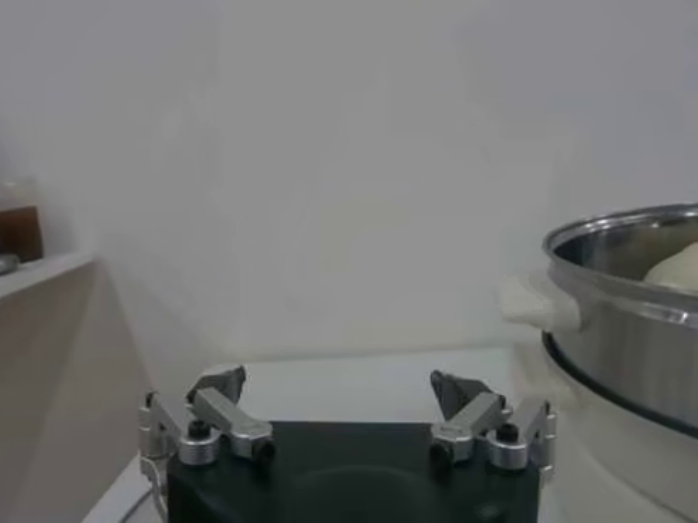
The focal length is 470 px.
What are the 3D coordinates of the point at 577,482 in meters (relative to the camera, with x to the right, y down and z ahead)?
(0.166, 0.160, 0.346)

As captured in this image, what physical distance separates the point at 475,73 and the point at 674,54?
0.746 feet

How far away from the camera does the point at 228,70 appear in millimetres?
648

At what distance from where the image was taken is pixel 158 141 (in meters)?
0.680

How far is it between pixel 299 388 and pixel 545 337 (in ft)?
1.203

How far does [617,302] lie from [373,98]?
459mm

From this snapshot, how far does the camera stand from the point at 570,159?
626 mm

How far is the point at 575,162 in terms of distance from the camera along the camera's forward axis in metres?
0.627

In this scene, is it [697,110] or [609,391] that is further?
[697,110]

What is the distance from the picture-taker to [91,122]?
0.685 meters

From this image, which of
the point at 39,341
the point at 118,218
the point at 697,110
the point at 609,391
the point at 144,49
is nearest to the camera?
the point at 609,391

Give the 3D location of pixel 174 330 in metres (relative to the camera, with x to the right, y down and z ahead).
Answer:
(-0.285, 0.112, 0.743)

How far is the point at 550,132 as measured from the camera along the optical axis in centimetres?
62.2

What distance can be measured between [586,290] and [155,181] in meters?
0.612

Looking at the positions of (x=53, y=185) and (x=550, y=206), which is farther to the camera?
(x=53, y=185)

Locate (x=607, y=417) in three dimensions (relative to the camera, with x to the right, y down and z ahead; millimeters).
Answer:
(154, 93, 286)

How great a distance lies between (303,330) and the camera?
28.23 inches

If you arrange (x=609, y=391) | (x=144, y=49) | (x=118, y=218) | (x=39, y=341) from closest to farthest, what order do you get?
(x=609, y=391) → (x=144, y=49) → (x=118, y=218) → (x=39, y=341)

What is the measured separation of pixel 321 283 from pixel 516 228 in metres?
0.285

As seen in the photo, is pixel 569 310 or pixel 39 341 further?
pixel 39 341

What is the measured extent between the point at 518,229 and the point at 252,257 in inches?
15.06

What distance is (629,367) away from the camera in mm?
267

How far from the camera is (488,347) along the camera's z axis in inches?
26.59
